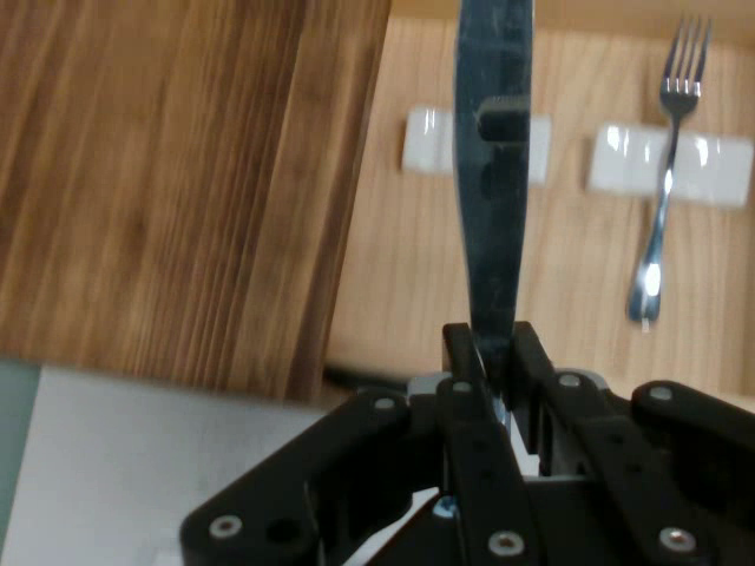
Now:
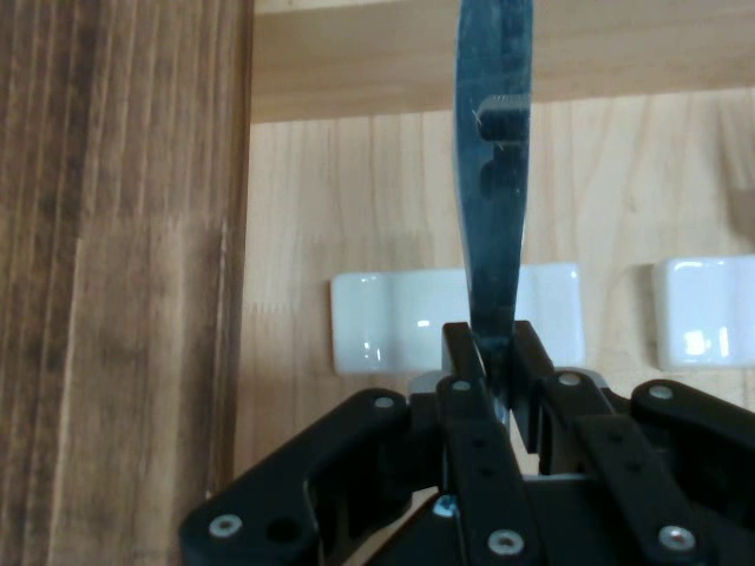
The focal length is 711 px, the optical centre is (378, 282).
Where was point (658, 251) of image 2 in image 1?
[598, 129]
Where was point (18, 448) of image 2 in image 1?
[258, 137]
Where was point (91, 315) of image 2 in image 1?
[302, 80]
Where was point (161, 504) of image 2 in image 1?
[329, 169]
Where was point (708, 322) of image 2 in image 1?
[616, 166]
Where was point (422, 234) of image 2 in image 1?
hidden
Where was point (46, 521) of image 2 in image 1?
[270, 171]
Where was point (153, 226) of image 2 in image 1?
[340, 42]
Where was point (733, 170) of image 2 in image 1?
[650, 91]
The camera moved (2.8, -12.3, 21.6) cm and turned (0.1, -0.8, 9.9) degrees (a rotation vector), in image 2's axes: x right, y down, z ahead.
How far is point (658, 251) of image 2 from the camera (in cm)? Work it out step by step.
In image 1: (598, 129)
Lens distortion: small
With the camera's turn undone = (598, 129) rotated by (-0.1, 0.8, -9.9) degrees = (579, 93)
Disparity in y = 93 - 251 = -158 px
Pixels from centre = 93 - 282 = -189 px
Depth = (focal length · move down - pixels from centre · move ahead) / disparity = (711 · (-12.3) - (-189) · 21.6) / (-158) = (-8745.3 - (-4082.4)) / (-158) = -4662.9 / (-158) = 29.5 cm
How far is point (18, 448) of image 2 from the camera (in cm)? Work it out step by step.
In image 1: (258, 137)
Lens distortion: small
With the camera's turn undone = (258, 137) rotated by (-0.1, 0.8, -9.9) degrees = (245, 161)
Disparity in y = 161 - 448 = -287 px
Pixels from centre = 161 - 282 = -121 px
Depth = (focal length · move down - pixels from centre · move ahead) / disparity = (711 · (-12.3) - (-121) · 21.6) / (-287) = (-8745.3 - (-2613.6)) / (-287) = -6131.7 / (-287) = 21.4 cm
